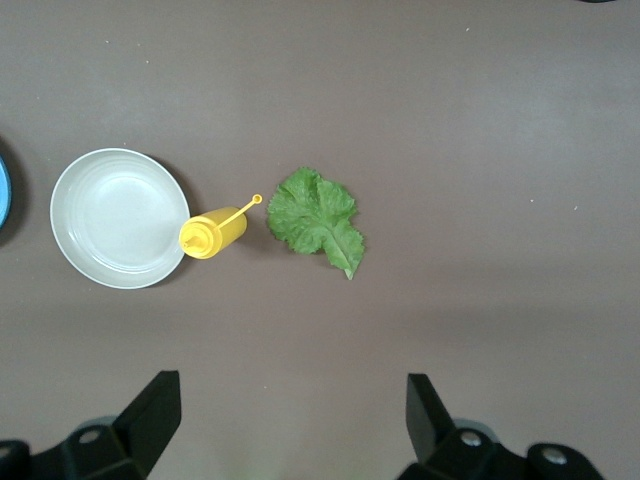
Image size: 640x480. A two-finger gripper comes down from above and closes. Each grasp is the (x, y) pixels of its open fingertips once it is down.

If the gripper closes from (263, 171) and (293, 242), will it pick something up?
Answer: No

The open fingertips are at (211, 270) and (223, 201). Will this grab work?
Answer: Yes

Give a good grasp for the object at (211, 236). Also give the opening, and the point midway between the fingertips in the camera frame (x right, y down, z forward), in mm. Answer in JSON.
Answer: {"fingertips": [[184, 208], [237, 242]], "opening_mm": 70, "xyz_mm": [-125, -18, 434]}

